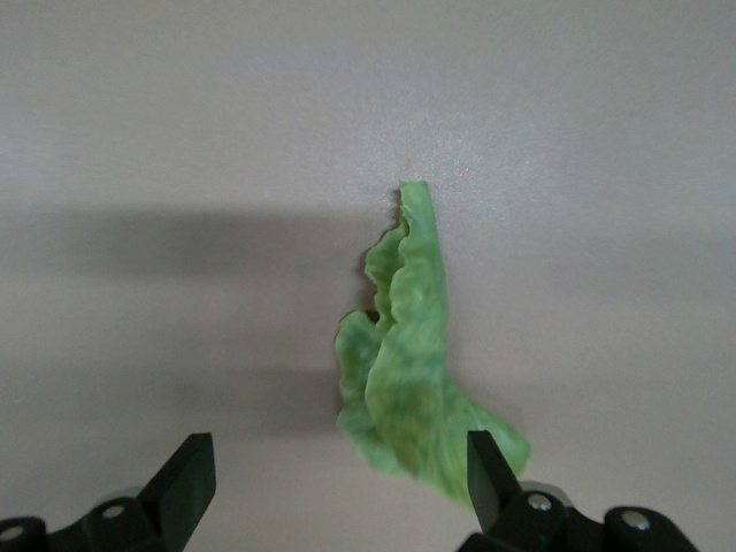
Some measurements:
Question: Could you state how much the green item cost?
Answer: The photograph does not show its price, so I cannot tell.

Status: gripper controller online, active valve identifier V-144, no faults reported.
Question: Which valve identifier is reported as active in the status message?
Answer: V-144

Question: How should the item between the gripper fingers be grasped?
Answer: Gently, with light pressure to avoid tearing.

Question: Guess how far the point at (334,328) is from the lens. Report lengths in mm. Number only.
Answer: 210

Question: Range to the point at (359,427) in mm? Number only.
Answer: 210

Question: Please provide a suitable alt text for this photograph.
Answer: A crinkled green leaf lies on a plain pale surface near two black gripper fingers.

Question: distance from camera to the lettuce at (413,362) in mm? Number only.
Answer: 190

